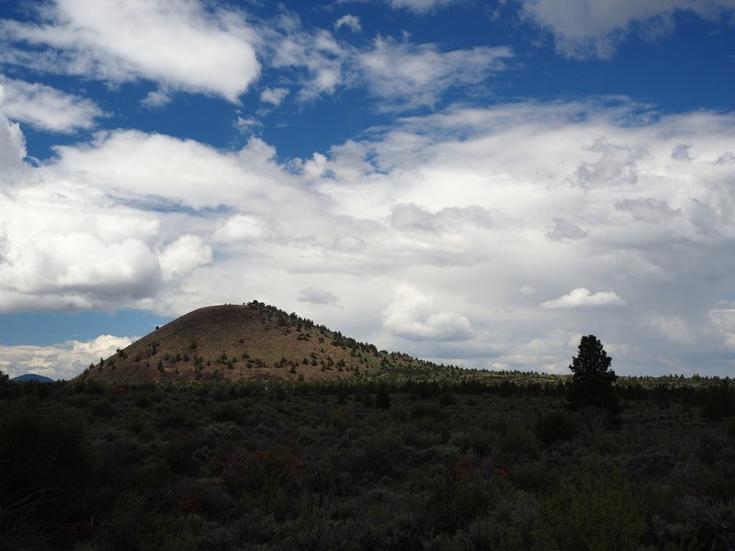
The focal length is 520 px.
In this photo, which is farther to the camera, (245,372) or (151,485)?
(245,372)

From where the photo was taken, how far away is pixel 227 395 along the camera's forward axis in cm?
3712

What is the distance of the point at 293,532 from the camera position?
9.73 m

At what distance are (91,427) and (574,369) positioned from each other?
23.1 metres

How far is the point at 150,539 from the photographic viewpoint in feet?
29.8

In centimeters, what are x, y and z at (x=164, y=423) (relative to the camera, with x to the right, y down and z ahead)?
(-852, 624, 2170)

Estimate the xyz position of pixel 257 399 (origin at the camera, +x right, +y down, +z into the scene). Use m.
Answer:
(-7.53, 8.53, 35.38)

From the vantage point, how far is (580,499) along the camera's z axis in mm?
7715

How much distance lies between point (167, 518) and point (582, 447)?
13009 millimetres

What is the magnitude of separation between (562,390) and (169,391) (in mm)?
33423

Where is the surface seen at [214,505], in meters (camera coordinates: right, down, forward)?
(-3.51, 5.28, 11.84)

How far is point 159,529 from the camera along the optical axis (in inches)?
371

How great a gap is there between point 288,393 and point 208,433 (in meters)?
24.0

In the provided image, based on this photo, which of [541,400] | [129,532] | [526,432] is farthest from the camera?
[541,400]

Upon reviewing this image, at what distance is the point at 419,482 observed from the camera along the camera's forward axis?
42.4ft

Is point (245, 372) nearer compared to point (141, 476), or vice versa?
point (141, 476)

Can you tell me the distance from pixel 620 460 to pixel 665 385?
43.9m

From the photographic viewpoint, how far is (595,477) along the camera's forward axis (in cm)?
1135

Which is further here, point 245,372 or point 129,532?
point 245,372

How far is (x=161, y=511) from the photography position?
11.4 meters

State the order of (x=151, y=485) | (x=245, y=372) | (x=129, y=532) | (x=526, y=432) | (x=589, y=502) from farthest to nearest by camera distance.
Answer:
1. (x=245, y=372)
2. (x=526, y=432)
3. (x=151, y=485)
4. (x=129, y=532)
5. (x=589, y=502)

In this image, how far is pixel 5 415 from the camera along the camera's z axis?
12.2 m

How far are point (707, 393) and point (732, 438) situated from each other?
78.8ft
